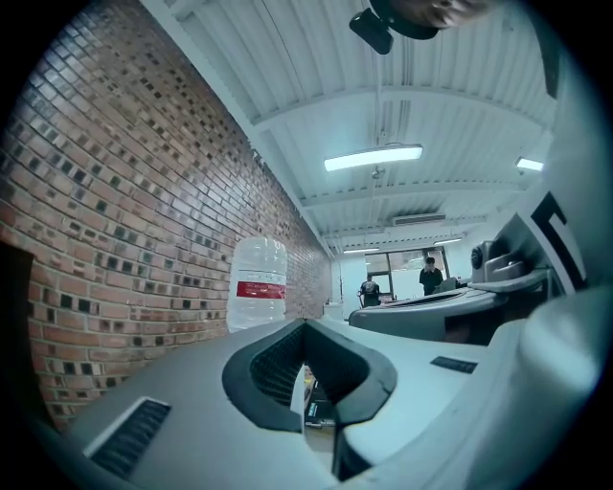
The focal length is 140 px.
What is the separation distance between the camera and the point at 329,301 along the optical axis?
425.8cm

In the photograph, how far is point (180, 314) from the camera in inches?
20.89

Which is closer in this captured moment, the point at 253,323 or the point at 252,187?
the point at 253,323

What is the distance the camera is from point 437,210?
297.0 cm

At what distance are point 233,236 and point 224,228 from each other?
95 mm

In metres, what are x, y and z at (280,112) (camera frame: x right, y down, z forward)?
(-0.286, -1.379, 1.223)

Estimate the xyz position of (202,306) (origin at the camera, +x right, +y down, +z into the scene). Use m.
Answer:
(-0.581, 0.365, 0.662)

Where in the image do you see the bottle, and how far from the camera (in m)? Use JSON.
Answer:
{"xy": [259, 283], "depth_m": 0.497}

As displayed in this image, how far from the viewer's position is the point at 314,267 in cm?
311.4

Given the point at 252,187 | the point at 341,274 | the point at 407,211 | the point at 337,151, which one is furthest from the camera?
the point at 341,274

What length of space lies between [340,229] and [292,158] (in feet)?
8.314

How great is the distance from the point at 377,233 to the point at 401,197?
1225mm

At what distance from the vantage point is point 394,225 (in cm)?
323.1

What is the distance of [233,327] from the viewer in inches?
17.70

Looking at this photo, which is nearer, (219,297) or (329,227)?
(219,297)

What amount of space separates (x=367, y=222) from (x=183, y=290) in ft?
12.816

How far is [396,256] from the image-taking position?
4.668m

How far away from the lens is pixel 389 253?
475.9 centimetres
